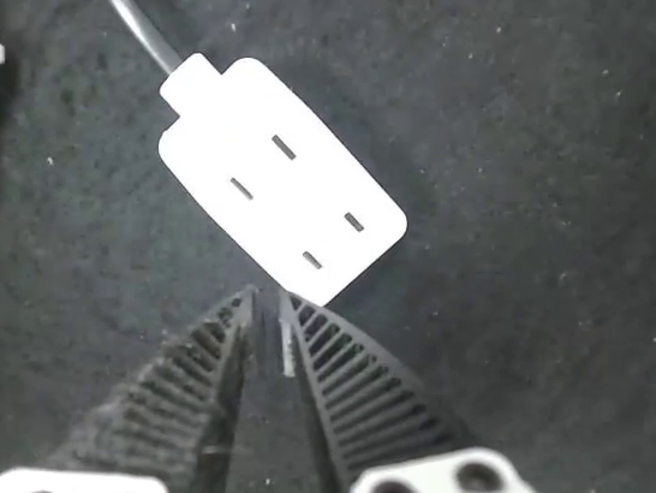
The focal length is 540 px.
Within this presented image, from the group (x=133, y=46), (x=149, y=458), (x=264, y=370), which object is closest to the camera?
(x=149, y=458)

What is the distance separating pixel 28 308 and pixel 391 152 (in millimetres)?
98

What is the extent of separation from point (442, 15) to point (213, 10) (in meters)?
0.051

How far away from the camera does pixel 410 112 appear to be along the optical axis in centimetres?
12.7

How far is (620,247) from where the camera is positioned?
13.7cm

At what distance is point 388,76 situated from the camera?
0.408 ft

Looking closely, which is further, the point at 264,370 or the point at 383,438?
the point at 264,370

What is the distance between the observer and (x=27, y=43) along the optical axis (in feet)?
0.389

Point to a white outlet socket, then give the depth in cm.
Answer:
(282, 180), 12.0 cm

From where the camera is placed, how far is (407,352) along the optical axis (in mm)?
142

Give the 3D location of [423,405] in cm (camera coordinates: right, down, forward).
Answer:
(1.6, 2.7, 9.4)

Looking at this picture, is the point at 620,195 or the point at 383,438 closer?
the point at 383,438

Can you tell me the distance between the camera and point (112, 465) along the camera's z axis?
0.266 ft

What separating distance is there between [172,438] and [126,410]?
0.034 feet

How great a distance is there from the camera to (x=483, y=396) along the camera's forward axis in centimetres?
14.7

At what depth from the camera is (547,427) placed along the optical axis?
150 millimetres

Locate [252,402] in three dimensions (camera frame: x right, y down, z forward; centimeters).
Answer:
(-2.0, 4.1, 14.5)

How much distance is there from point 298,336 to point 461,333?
0.051m
